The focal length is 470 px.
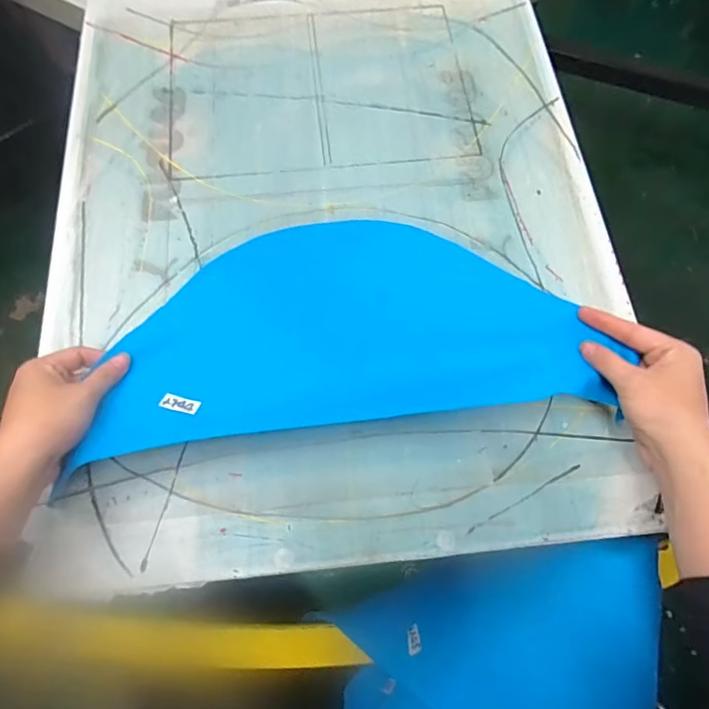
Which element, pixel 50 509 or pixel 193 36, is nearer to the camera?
pixel 50 509

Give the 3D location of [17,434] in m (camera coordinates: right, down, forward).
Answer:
(-0.248, 0.059, 0.349)

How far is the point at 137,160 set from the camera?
550mm

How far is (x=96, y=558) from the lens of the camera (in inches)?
15.85

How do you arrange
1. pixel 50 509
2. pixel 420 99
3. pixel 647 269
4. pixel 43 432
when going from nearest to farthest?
pixel 43 432 < pixel 50 509 < pixel 420 99 < pixel 647 269

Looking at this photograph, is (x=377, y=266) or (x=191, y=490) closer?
(x=191, y=490)

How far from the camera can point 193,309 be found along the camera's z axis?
0.478 meters

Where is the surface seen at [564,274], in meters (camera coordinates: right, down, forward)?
(0.224, -0.085, 0.506)

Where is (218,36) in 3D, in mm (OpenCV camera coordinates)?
(-179, -418, 624)

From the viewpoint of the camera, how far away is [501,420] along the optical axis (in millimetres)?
450

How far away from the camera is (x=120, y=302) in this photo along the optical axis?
0.487 meters

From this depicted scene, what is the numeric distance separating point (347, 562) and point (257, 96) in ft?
1.786

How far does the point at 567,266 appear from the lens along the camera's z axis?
0.510m

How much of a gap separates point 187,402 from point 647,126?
6.511 feet

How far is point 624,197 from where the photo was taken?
1.651 metres

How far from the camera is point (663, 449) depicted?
1.175 feet

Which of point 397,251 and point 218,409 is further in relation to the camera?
point 397,251

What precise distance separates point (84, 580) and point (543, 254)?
0.538 m

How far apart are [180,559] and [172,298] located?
0.821 feet

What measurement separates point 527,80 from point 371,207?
0.910 ft

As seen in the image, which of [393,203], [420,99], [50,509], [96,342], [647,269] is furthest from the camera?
[647,269]

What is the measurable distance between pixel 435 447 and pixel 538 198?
12.22 inches

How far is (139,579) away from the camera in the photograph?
39.9 centimetres
